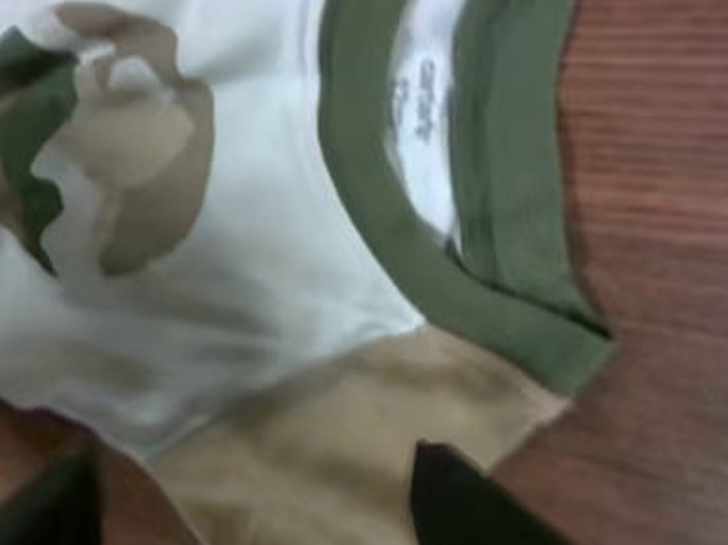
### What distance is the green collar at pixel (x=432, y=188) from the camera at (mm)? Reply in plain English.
Estimated at 155 mm.

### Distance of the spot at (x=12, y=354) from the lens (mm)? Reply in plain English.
Estimated at 209 mm.

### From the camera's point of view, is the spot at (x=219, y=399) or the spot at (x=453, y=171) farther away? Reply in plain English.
The spot at (x=219, y=399).

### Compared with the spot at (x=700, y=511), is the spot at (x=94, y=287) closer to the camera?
Nope

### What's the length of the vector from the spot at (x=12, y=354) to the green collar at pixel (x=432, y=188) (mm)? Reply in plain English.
I get 161 mm.

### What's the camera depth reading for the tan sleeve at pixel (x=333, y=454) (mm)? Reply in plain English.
Maybe 185 mm.

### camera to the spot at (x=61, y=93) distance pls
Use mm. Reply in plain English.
174 mm or so.

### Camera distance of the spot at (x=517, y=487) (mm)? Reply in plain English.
It's about 171 mm away.

